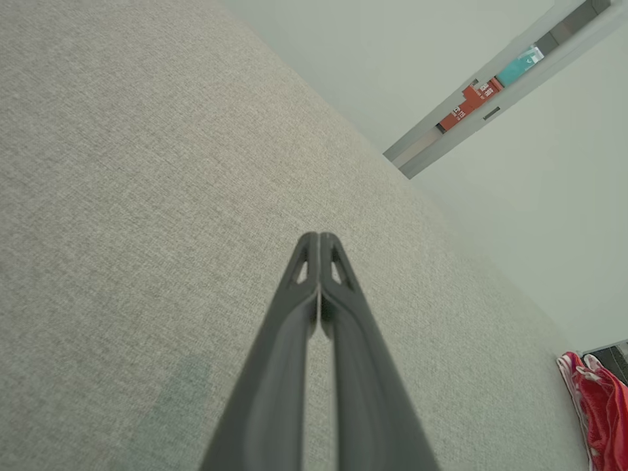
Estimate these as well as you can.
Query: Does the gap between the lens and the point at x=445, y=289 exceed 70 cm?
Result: No
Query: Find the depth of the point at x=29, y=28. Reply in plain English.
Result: Roughly 18 cm from the viewpoint.
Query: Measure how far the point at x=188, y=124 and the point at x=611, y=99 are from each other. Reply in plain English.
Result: Approximately 79 cm.
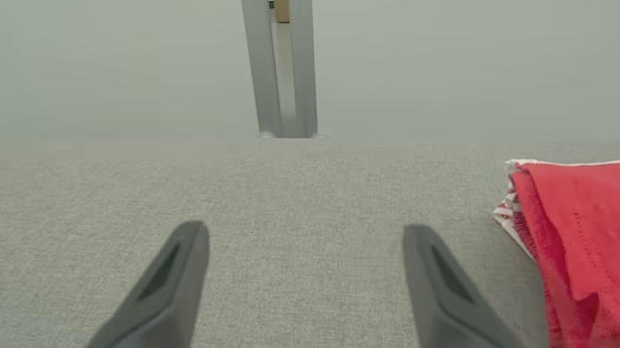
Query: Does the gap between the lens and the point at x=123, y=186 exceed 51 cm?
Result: No
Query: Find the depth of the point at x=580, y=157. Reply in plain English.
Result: Roughly 41 cm from the viewpoint.
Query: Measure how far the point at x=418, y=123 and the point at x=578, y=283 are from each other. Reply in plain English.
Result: Approximately 58 cm.
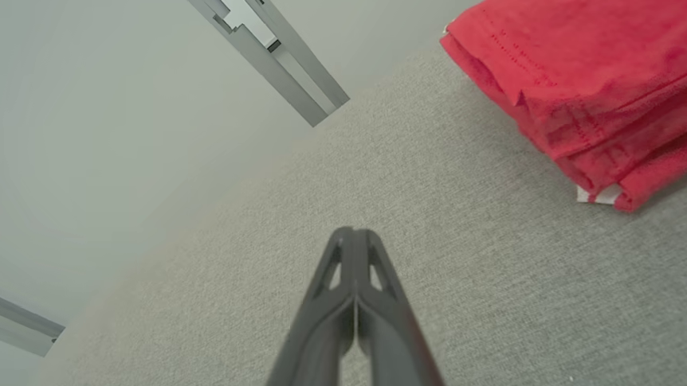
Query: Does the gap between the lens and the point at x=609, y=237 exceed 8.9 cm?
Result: Yes
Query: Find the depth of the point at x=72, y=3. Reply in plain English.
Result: Roughly 62 cm from the viewpoint.
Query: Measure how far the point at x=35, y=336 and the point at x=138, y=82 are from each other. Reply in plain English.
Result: Approximately 81 cm.
